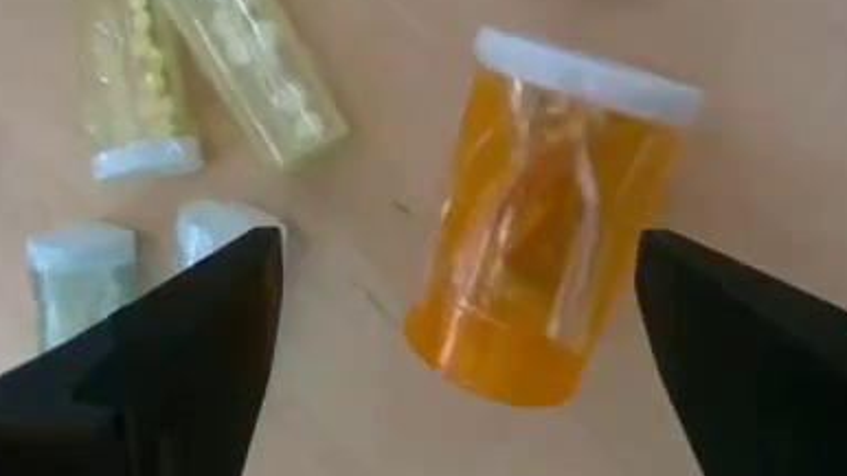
If you want to line up with the orange bottle at (549, 213), is it a left or a right move? Reply in plain English.
Hmm, right.

how far ahead along the gripper direction is the orange bottle at (549, 213)
Reply in plain English.
Still 20mm.

